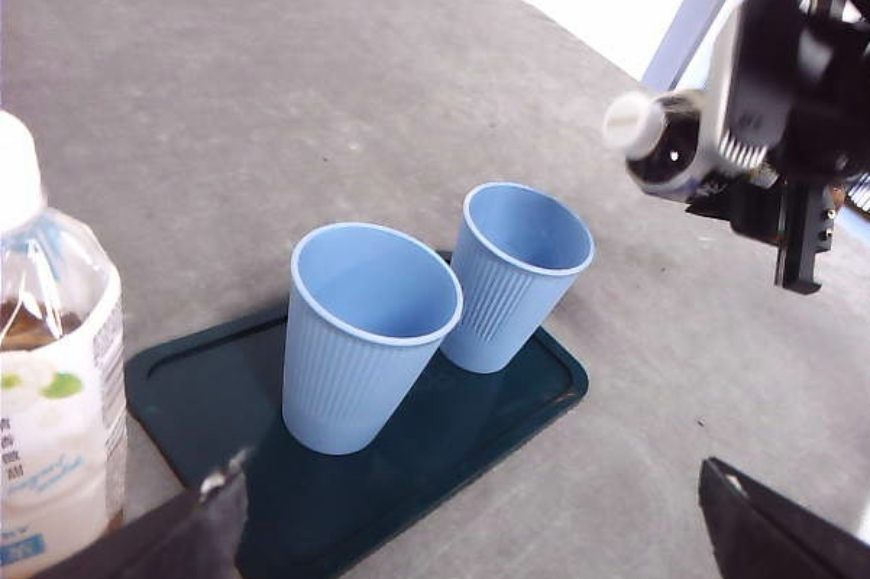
The bottle at (62,394) sits one hundred twenty-six millimetres from the gripper's fingertips.
The blue cup at (374,297) is positioned to the gripper's left.
The approach-axis offset between the TCP and the blue cup at (374,297) is two hundred fifty millimetres.
